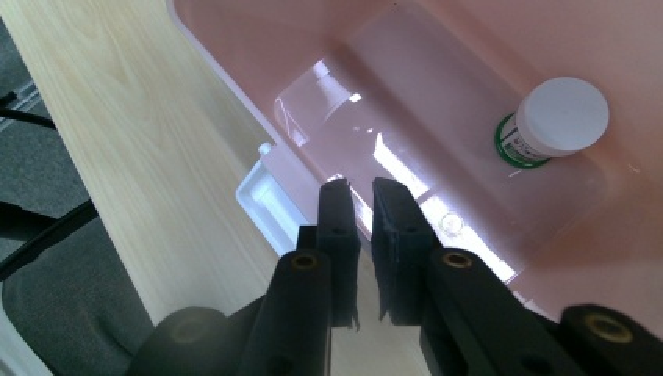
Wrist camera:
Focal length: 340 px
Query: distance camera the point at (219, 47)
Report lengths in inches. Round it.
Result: That's 7 in.
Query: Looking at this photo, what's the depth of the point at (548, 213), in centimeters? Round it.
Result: 22 cm or so.
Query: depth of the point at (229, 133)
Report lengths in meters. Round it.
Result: About 0.26 m from the camera.
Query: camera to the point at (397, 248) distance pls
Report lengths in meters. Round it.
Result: That's 0.08 m.
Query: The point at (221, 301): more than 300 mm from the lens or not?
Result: No
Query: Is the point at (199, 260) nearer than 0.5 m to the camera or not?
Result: Yes
